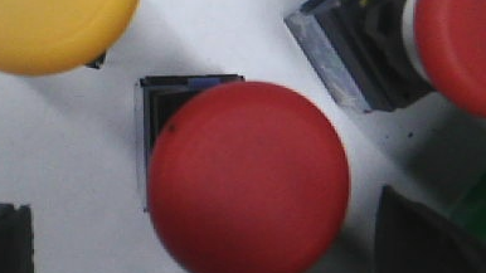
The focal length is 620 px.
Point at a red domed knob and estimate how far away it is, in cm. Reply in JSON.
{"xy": [248, 185], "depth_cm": 11.2}
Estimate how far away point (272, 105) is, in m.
0.11
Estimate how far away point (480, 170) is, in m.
0.21
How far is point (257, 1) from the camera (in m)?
0.19
